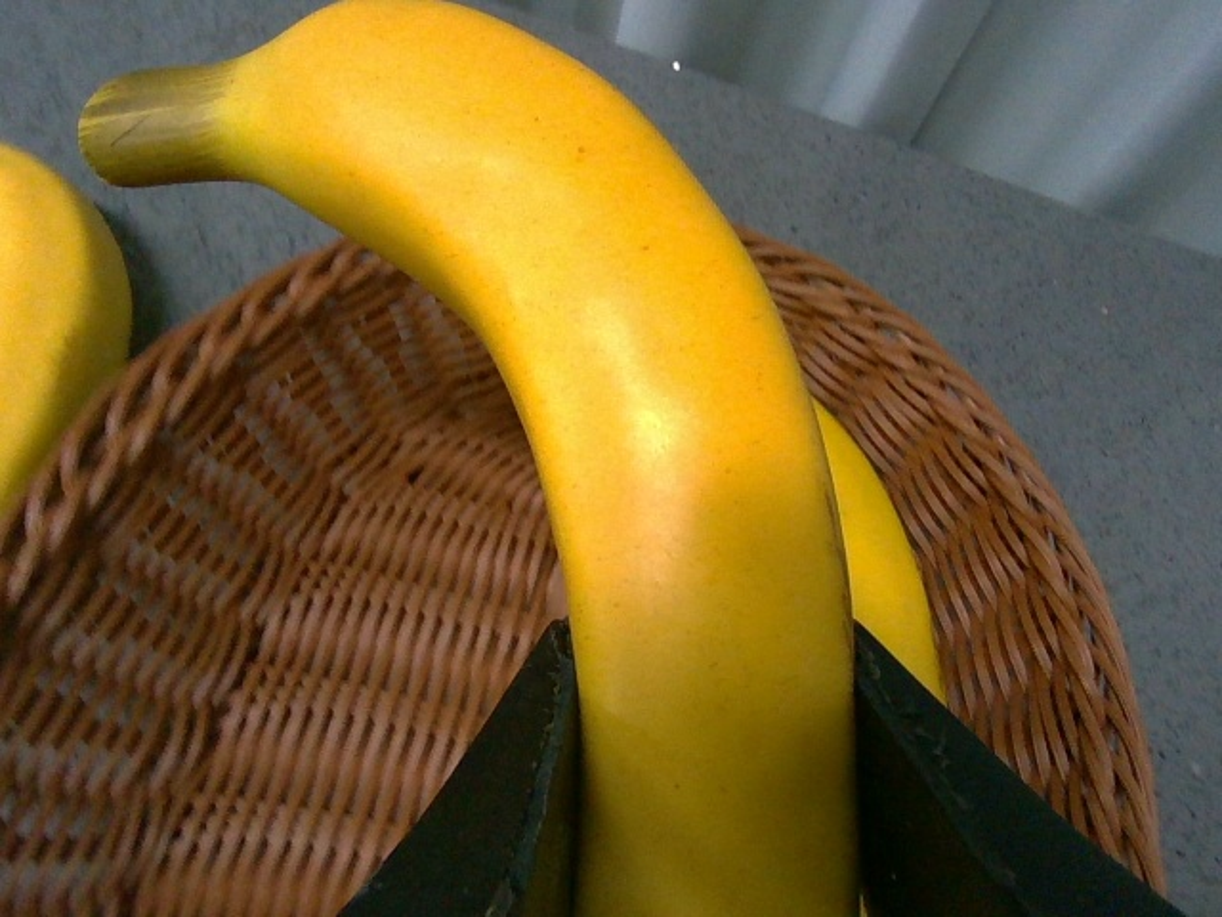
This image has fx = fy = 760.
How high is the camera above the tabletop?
It's 22.3 centimeters up.
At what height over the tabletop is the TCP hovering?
The tips are 12.8 centimeters up.
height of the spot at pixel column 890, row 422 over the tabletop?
It's 4.6 centimeters up.
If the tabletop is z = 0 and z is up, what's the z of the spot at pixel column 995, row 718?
Its height is 3.8 centimeters.
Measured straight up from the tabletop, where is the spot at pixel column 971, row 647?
Its height is 3.5 centimeters.
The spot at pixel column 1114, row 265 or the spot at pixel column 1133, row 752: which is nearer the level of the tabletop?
The spot at pixel column 1114, row 265 is lower.
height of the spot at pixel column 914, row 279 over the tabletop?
It's 0.0 centimeters up.
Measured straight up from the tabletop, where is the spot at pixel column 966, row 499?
Its height is 4.9 centimeters.
